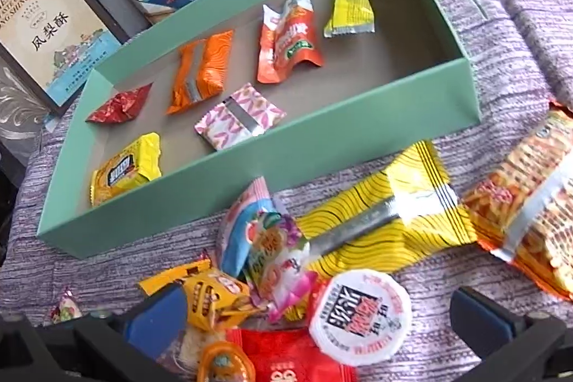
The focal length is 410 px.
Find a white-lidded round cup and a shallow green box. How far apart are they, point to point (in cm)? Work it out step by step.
White-lidded round cup: pixel (359, 317), depth ≈ 19.1 cm
Shallow green box: pixel (279, 164), depth ≈ 25.8 cm
Gap across the image ≈ 9.0 cm
Depth gap = 25.8 − 19.1 = 6.7 cm
Straight-line distance = √(gap across the image² + depth gap²) = √(9.0² + 6.7²) = 11.2 cm
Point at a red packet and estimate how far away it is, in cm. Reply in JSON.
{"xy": [302, 370], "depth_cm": 19.8}
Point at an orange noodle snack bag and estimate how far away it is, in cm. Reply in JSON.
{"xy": [560, 208], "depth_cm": 16.5}
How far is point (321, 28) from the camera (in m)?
0.353
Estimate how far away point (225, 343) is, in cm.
20.5
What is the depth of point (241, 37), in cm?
40.5
